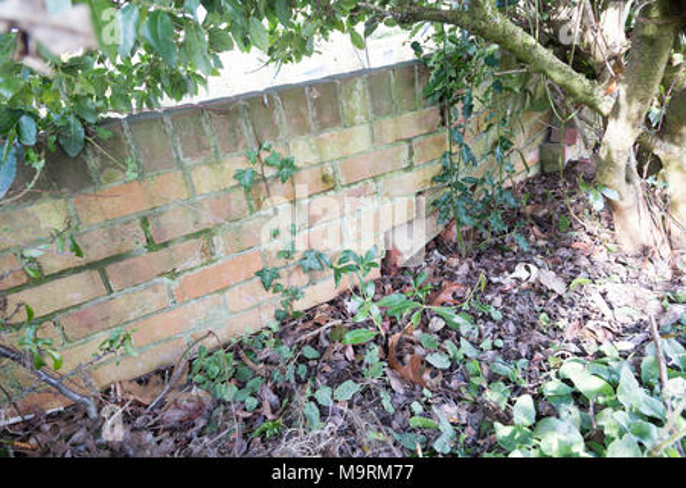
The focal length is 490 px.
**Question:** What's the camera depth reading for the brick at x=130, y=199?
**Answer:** 902 millimetres.

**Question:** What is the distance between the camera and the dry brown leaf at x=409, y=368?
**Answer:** 952 millimetres.

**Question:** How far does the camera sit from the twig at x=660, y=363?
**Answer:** 821 millimetres.

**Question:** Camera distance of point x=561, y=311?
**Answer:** 1067 millimetres.

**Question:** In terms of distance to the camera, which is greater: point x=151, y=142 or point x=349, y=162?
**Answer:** Point x=349, y=162.

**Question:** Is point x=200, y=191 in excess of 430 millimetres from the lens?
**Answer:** Yes.

